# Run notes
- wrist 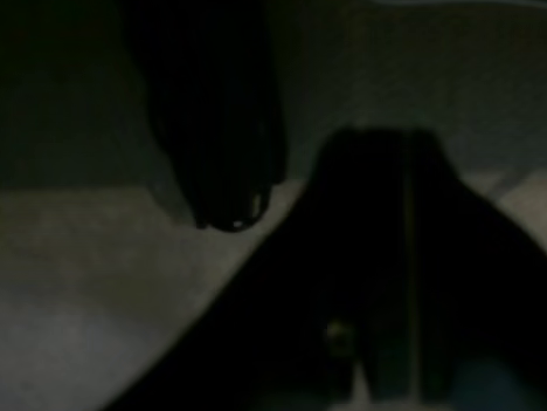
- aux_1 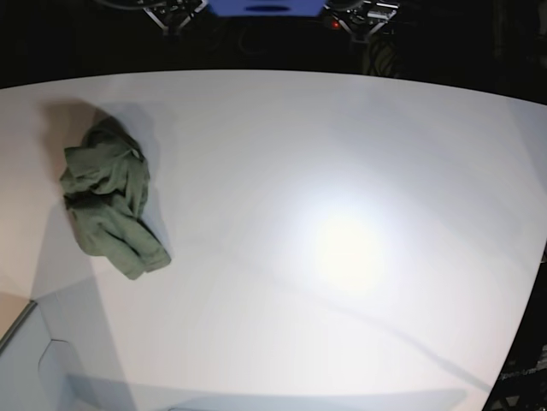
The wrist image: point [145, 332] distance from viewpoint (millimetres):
839
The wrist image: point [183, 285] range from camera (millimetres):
790
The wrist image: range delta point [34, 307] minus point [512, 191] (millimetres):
148
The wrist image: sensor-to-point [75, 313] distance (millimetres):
827
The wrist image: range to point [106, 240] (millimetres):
760
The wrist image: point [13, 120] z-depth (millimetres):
676
